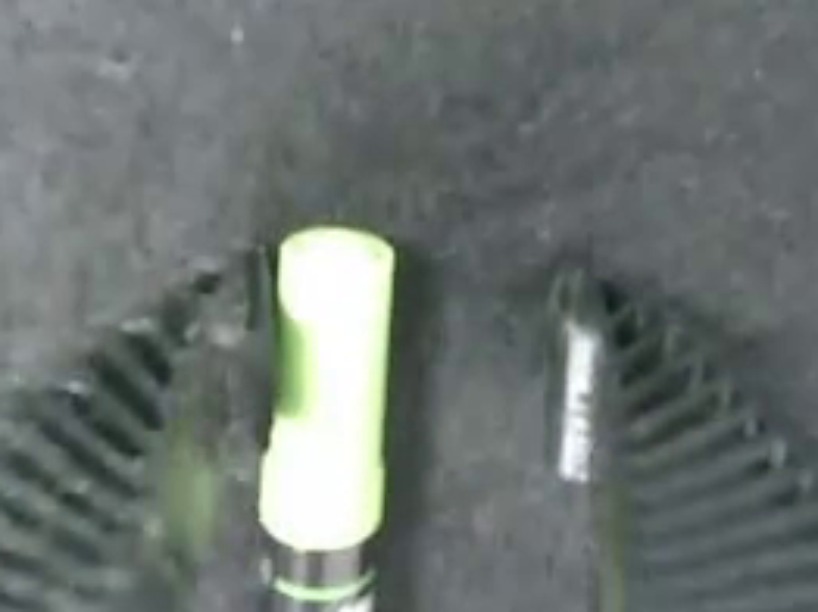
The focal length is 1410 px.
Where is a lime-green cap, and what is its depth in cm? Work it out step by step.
Pixel: (329, 366)
Opposite edges: (320, 552), (335, 230)
Apparent span = sqrt((335 - 320)^2 + (552 - 230)^2) = 322 px
Physical span ≈ 2.7 cm
Distance = focal length * physical span / apparent span = 1410 * 2.7 / 322 = 11.8 cm
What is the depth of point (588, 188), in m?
0.115
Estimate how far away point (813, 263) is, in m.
0.117
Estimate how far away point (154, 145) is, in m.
0.115
